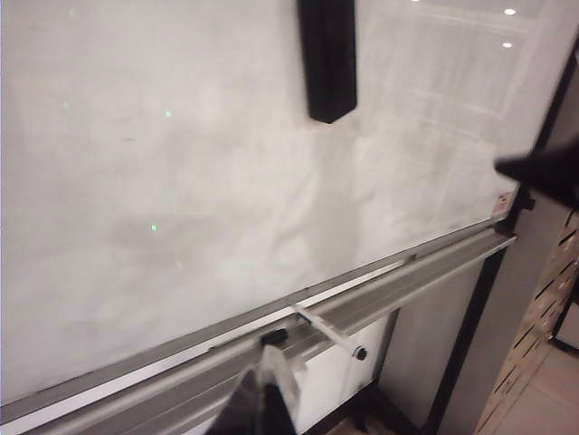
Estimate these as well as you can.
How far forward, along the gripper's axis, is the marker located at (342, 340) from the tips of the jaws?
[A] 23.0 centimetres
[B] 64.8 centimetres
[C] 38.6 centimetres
A
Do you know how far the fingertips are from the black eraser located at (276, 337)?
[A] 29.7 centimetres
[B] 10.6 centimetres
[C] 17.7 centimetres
A
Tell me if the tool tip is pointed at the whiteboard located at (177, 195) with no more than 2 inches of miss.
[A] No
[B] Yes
A
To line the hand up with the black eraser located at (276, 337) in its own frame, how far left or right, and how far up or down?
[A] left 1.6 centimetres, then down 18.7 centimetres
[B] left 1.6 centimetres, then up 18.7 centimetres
A
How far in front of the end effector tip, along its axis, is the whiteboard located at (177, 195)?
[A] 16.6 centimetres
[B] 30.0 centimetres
A
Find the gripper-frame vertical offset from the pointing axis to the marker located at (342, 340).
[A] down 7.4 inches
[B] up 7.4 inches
A
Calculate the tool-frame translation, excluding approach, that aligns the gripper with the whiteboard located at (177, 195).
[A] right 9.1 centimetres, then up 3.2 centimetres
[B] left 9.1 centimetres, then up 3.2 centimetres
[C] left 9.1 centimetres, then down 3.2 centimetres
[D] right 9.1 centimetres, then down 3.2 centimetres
B
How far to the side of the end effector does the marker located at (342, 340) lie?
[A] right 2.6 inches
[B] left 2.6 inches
A
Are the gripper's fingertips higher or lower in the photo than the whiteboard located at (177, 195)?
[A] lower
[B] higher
A
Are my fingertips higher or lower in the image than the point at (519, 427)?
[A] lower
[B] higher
B
